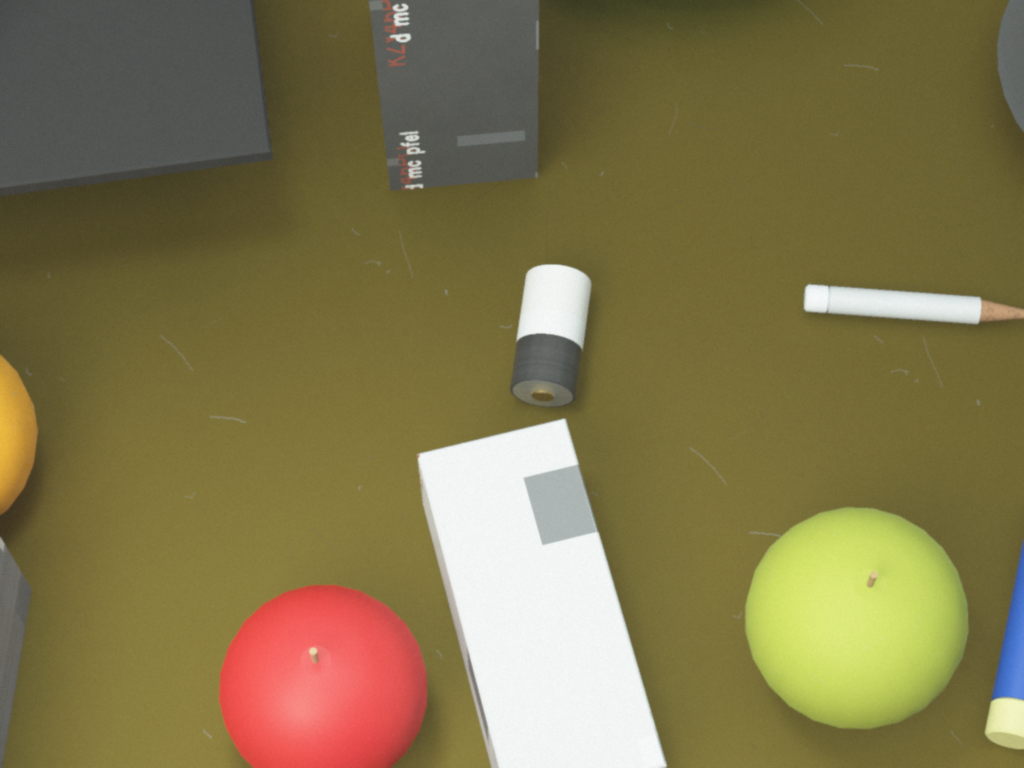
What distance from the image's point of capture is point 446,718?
84.6 cm

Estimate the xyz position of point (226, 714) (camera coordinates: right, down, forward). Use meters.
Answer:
(-0.100, 0.116, 0.800)

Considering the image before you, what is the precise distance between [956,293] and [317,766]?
1.063 ft

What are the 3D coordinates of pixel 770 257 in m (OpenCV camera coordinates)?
(0.104, -0.051, 0.924)

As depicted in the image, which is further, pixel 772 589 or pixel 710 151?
pixel 710 151

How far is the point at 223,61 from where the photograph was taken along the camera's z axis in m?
0.871

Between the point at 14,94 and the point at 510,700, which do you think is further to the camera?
the point at 14,94

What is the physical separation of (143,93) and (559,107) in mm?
182

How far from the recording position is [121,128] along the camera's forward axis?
33.82 inches

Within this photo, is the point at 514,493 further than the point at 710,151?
No

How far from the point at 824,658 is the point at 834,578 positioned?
28 mm

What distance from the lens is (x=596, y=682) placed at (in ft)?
2.617

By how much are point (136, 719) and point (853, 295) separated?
32.2 cm

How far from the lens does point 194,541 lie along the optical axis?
0.875 meters

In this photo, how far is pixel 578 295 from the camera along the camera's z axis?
892 mm

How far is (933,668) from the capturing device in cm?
79.4

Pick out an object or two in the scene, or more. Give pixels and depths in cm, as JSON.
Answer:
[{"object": "battery", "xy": [550, 336], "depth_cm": 88.1}]

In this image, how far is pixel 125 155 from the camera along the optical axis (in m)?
0.854
